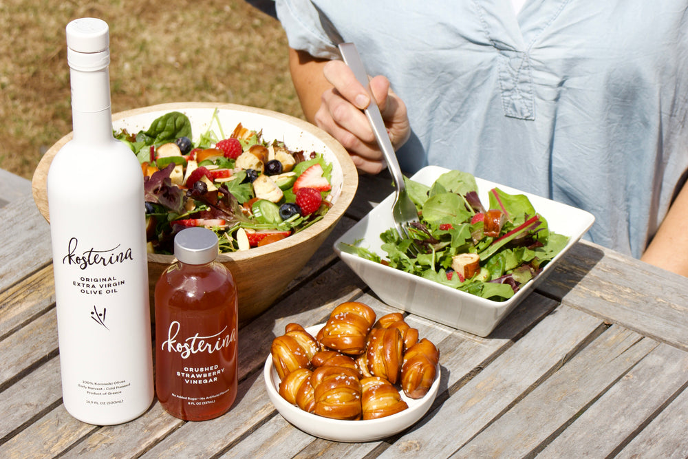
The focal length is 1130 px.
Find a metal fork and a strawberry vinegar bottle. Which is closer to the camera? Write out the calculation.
Metal fork: at (384, 142), depth ≈ 106.2 cm
Strawberry vinegar bottle: at (195, 329), depth ≈ 79.3 cm
Comparison: 79.3 < 106.2
Closer: strawberry vinegar bottle
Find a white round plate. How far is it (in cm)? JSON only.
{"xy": [347, 426], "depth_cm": 80.6}
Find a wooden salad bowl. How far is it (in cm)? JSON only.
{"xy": [263, 259], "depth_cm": 87.0}
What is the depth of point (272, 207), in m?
0.971
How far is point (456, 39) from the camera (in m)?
1.198
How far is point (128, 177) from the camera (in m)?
0.744
